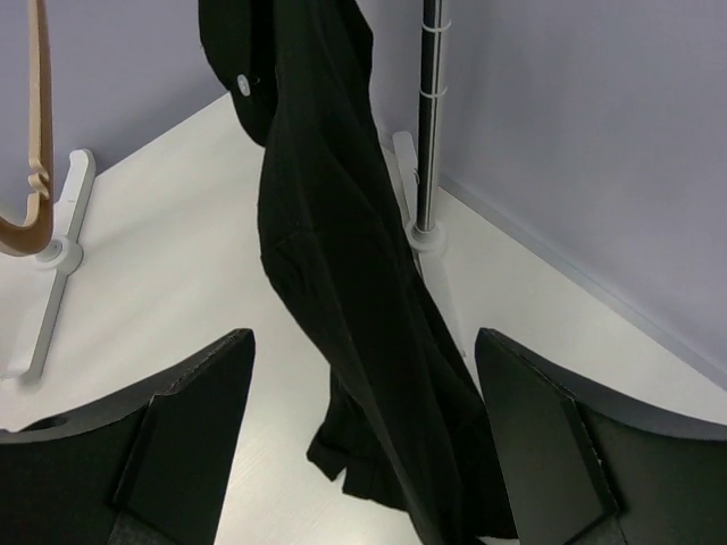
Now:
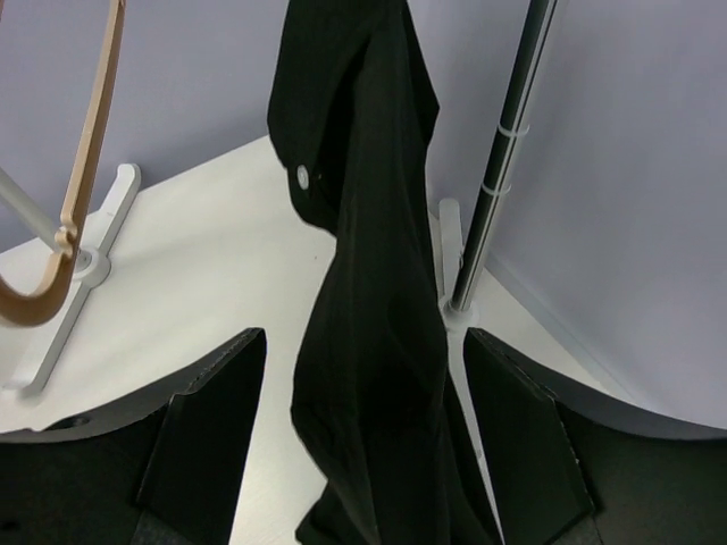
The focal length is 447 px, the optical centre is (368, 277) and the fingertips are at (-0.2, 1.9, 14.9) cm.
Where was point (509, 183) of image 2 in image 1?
[444, 84]
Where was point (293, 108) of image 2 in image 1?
[220, 16]
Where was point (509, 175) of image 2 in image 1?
[442, 75]
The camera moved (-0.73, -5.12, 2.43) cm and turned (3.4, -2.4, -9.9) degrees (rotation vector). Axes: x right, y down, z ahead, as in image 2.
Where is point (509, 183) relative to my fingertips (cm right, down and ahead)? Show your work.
Same point in image 1: (444, 84)
Lens distortion: small
Without the rotation = (444, 84) rotated by (-3.4, 2.4, 9.9) degrees = (491, 130)
Parallax in y = 130 - 183 = -53 px
Pixels from centre = 130 - 277 = -147 px
Depth = (focal length × move down - pixels from centre × move ahead) / parallax = (447 × (-5.12) - (-147) × 2.43) / (-53) = (-2288.64 - (-357.21)) / (-53) = -1931.43 / (-53) = 36.4 cm
Right of the camera = (x - centre x) × depth / focal length = (509 - 368) × 36.4 / 447 = 11.5 cm
Down from the camera = (y - centre y) × depth / focal length = (183 - 277) × 36.4 / 447 = -7.7 cm
Offset = (right, down, depth) - fingertips = (11.5, -7.7, 36.4) - (-0.2, 1.9, 14.9) = (11.7, -9.6, 21.5) cm
Between the fingers? no
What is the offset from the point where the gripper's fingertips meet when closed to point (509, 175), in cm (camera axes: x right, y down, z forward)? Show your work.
Same point in image 1: (442, 75)
Lens distortion: small
Without the rotation = (442, 75) rotated by (-3.4, 2.4, 9.9) degrees = (490, 121)
Parallax in y = 121 - 175 = -54 px
Pixels from centre = 121 - 277 = -156 px
Depth = (focal length × move down - pixels from centre × move ahead) / parallax = (447 × (-5.12) - (-156) × 2.43) / (-54) = (-2288.64 - (-379.08)) / (-54) = -1909.56 / (-54) = 35.4 cm
Right of the camera = (x - centre x) × depth / focal length = (509 - 368) × 35.4 / 447 = 11.2 cm
Down from the camera = (y - centre y) × depth / focal length = (175 - 277) × 35.4 / 447 = -8.1 cm
Offset = (right, down, depth) - fingertips = (11.2, -8.1, 35.4) - (-0.2, 1.9, 14.9) = (11.4, -10.0, 20.5) cm
Between the fingers? no
